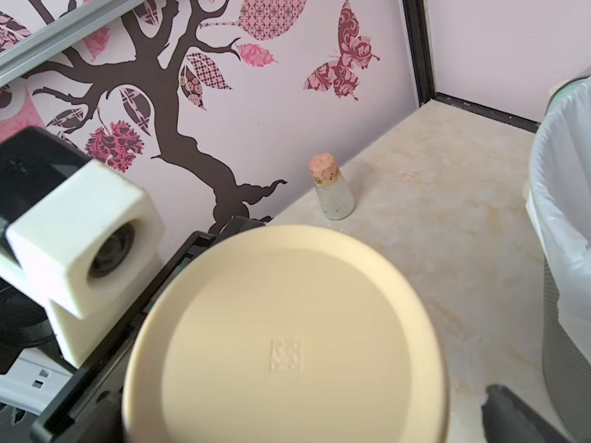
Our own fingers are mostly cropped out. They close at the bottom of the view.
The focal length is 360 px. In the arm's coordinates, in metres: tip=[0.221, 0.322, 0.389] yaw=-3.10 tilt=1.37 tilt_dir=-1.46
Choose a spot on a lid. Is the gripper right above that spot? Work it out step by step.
Lid: at (284, 370)
Where the gripper would land: (310, 411)
Gap right in the image ≈ -0.003 m
Gap up in the image ≈ 0.006 m
Image right, in the arm's axes = (cos(yaw), sin(yaw)) = (cos(-3.10), sin(-3.10)) = (-0.999, -0.042)
Image up, in the arm's axes = (-sin(yaw), cos(yaw)) = (0.042, -0.999)
Move = gap right * image right + gap up * image up = -0.003 * (-0.999, -0.042) + 0.006 * (0.042, -0.999) = (0.003, -0.006) m
Goal = tip + move = (0.221, 0.322) + (0.003, -0.006) = (0.224, 0.316) m
Length of the move = sqrt(0.003^2 + (-0.006)^2) = 0.007 m
Lined up (within 0.02 m)? 0.007 < 0.02, so yes
